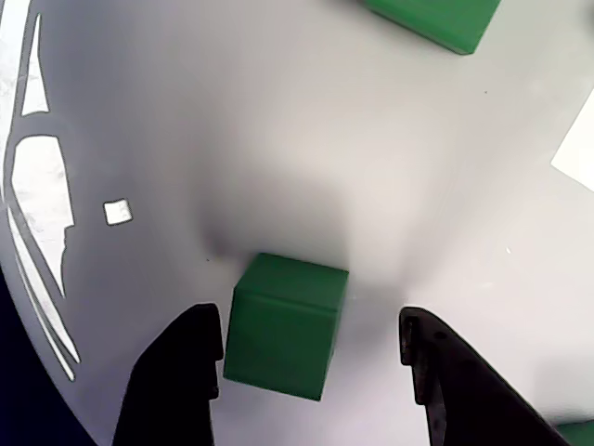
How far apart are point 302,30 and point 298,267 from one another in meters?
0.050

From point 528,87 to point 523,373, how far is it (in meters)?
0.068

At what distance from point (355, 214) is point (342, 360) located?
0.118 ft

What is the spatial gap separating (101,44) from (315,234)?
0.069m

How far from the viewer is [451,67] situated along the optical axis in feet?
0.319

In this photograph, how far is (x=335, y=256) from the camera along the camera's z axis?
0.111 metres

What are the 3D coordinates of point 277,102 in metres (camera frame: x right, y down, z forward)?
(-0.012, -0.024, 0.102)

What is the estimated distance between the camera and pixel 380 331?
0.375 feet

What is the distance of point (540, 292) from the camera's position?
0.108 m

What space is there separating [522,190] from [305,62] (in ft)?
0.173

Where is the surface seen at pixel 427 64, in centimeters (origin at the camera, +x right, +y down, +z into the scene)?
(1.9, -3.1, 9.8)

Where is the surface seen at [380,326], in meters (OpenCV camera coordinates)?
(0.010, 0.024, 0.114)

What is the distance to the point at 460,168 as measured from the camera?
0.336 feet

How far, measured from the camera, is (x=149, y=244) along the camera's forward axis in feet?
0.377

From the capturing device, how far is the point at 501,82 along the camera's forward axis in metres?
0.097

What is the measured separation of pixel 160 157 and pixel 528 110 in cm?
8.1

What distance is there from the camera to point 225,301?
117 mm

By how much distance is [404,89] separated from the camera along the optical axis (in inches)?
3.91
